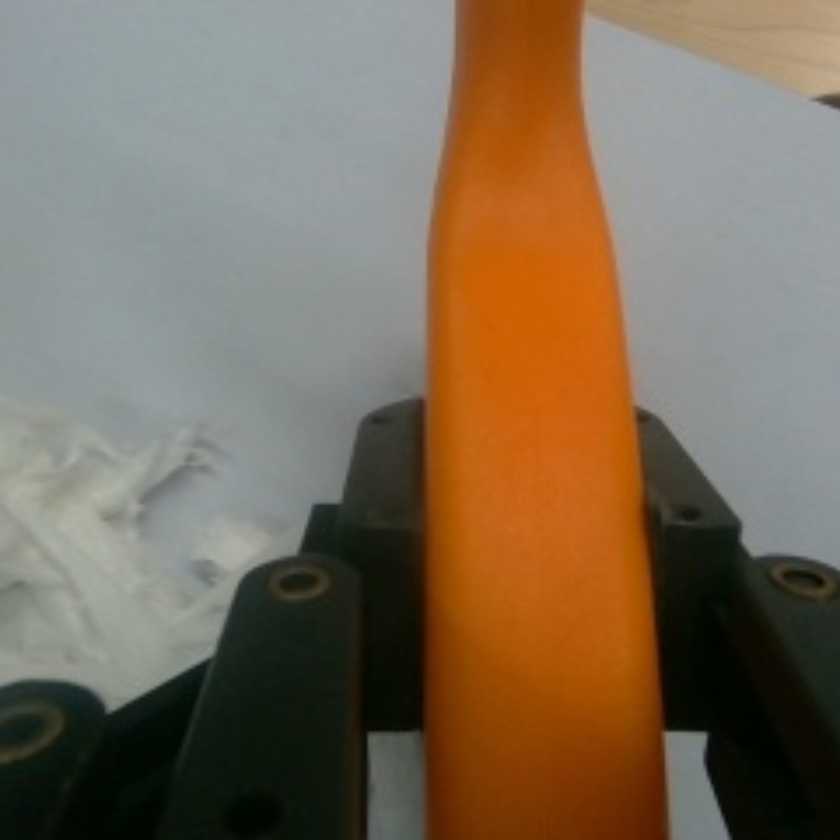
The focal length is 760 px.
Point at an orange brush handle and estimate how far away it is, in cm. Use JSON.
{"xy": [544, 666], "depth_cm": 7.2}
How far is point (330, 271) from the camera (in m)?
0.185
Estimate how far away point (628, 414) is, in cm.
8.4
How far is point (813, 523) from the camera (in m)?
0.157
